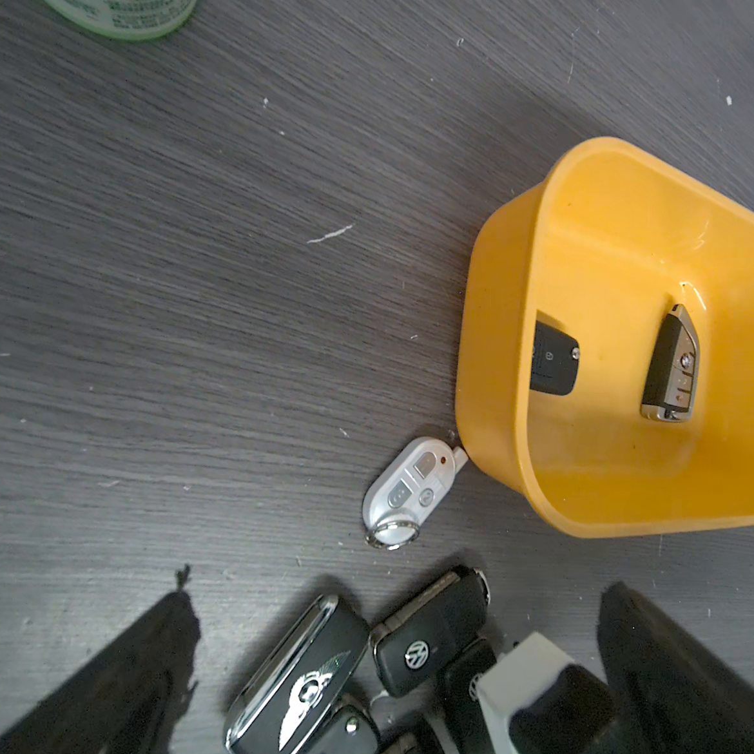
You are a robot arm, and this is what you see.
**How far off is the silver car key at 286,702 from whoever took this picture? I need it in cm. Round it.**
18 centimetres

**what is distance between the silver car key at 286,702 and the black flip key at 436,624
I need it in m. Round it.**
0.07 metres

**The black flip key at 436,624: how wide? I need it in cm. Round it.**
4 centimetres

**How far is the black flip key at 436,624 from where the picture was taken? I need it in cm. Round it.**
21 centimetres

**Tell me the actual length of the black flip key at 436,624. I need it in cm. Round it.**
7 centimetres

